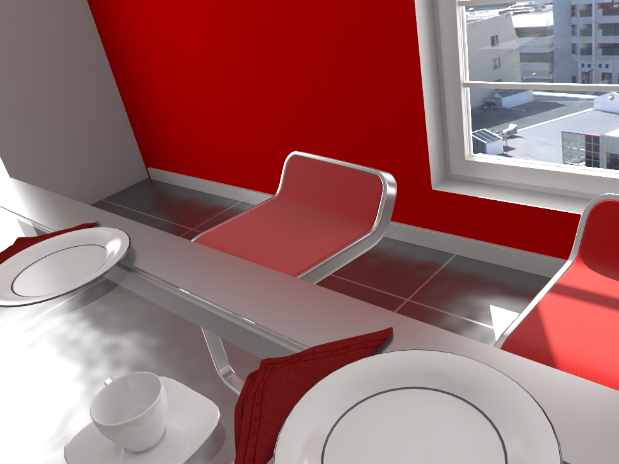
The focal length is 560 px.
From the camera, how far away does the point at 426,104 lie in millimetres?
2290

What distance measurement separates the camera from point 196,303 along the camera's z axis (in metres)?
0.69

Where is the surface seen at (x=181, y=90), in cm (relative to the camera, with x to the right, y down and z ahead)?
(-78, -86, 341)

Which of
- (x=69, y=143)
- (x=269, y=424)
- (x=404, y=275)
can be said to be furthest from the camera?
(x=69, y=143)

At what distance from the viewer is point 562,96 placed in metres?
2.02

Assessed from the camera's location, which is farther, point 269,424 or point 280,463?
point 269,424

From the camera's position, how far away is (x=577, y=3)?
1.84 meters

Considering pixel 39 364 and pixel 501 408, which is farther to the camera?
pixel 39 364

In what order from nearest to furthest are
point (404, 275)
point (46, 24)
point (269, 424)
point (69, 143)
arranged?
point (269, 424)
point (404, 275)
point (46, 24)
point (69, 143)

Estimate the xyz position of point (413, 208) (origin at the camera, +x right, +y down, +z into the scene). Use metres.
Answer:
(0.48, -0.11, 2.58)

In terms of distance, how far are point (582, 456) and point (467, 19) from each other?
6.59ft

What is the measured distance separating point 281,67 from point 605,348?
7.25 feet

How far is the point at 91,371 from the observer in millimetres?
609

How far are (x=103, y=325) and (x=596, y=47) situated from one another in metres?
1.84

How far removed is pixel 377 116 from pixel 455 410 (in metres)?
2.12

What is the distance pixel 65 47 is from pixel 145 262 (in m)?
3.35

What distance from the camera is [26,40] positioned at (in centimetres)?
345

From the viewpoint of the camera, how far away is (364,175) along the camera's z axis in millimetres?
1355

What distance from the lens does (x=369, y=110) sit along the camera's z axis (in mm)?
2489

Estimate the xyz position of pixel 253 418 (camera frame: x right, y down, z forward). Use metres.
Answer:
(-0.05, 0.17, 0.50)

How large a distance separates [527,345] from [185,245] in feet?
1.82

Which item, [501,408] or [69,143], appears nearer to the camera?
[501,408]

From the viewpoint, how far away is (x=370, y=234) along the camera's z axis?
1300 millimetres
